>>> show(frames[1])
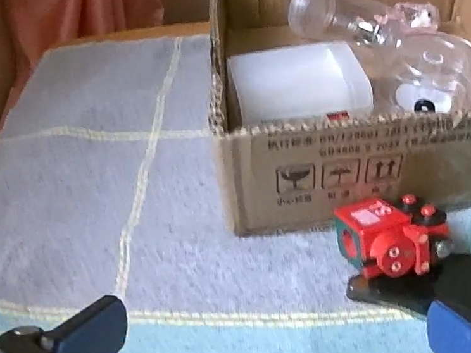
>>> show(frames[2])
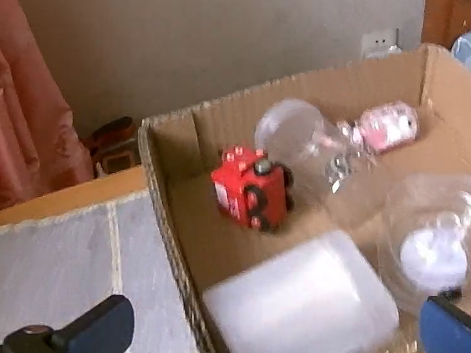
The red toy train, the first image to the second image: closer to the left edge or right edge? left edge
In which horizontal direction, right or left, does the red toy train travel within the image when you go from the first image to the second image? left
